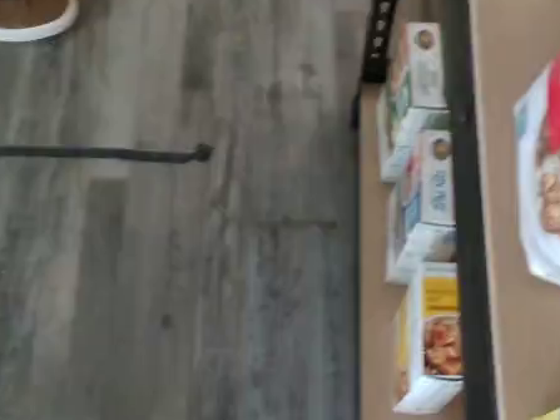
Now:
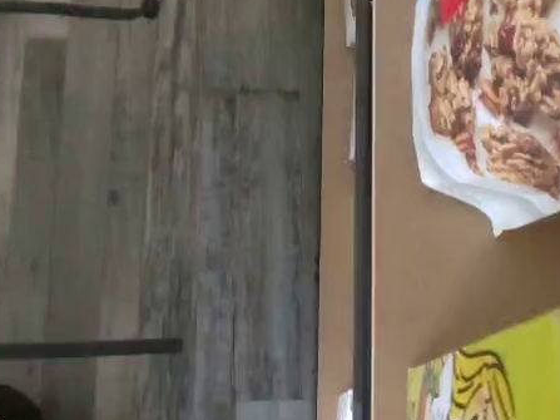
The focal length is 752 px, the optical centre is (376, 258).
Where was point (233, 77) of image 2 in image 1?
[277, 211]
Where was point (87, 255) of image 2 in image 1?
[139, 376]
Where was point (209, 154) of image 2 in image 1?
[255, 281]
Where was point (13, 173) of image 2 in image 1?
[73, 301]
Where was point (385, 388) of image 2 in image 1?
out of view
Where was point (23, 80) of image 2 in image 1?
[85, 217]
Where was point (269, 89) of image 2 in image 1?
[309, 222]
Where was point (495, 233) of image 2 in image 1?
out of view
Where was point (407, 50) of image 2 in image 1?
[511, 174]
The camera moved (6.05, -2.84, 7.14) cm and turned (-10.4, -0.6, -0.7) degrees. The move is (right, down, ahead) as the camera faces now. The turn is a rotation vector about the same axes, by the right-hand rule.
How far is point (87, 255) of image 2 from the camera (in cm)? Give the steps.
Same point in image 1: (139, 376)
Lens distortion: small
Without the rotation = (139, 376) rotated by (10.4, 0.6, 0.7) degrees = (150, 236)
Parallax in x = 150 − 87 = 63 px
Pixels from centre = 150 − 376 = -226 px
Depth = (focal length × move right − pixels from centre × move ahead) ÷ parallax = (752 × 6.05 − (-226) × 7.14) ÷ 63 = (4549.6 − (-1613.64)) ÷ 63 = 6163.24 ÷ 63 = 97.8 cm
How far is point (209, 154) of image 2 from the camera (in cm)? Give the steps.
Same point in image 1: (255, 281)
Lens distortion: small
Without the rotation = (255, 281) rotated by (10.4, 0.6, 0.7) degrees = (262, 142)
Parallax in x = 262 − 209 = 53 px
Pixels from centre = 262 − 376 = -114 px
Depth = (focal length × move right − pixels from centre × move ahead) ÷ parallax = (752 × 6.05 − (-114) × 7.14) ÷ 53 = (4549.6 − (-813.96)) ÷ 53 = 5363.56 ÷ 53 = 101.2 cm
